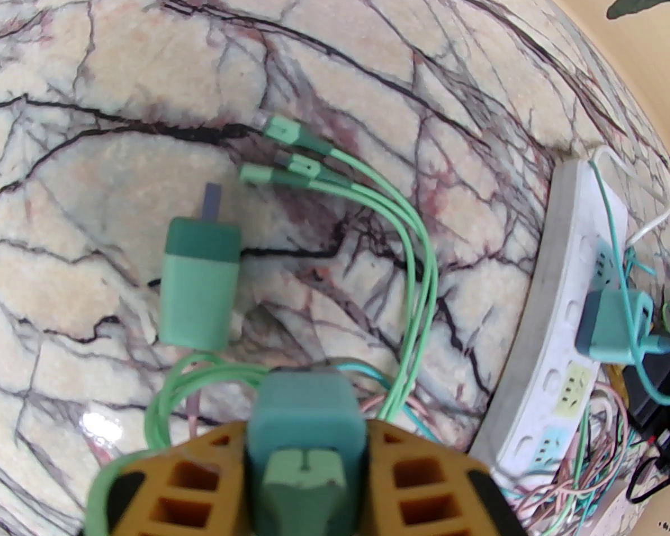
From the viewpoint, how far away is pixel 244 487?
2.64 inches

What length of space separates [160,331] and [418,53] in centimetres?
20.3

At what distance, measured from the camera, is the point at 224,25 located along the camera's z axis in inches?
6.31

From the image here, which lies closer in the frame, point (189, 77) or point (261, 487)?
point (261, 487)

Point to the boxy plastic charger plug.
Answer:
[306, 419]

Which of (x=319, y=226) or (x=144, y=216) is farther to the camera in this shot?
(x=319, y=226)

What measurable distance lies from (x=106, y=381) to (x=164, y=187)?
0.314 ft

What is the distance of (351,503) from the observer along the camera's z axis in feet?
0.240

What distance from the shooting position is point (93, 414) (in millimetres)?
142

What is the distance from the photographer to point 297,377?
0.092 metres

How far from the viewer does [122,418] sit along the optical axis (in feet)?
0.482

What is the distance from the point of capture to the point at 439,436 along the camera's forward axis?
19.6 centimetres

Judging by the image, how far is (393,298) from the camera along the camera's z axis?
18.6 centimetres

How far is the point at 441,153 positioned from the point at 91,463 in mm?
252

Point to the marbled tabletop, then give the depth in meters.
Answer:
[89,59], 0.139 meters

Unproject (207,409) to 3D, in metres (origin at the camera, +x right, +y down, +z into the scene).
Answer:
(-0.059, 0.067, 0.160)

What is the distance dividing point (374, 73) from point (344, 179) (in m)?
0.067

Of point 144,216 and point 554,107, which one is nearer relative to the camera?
point 144,216

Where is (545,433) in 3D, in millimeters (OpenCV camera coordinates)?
(134, 104, 187)
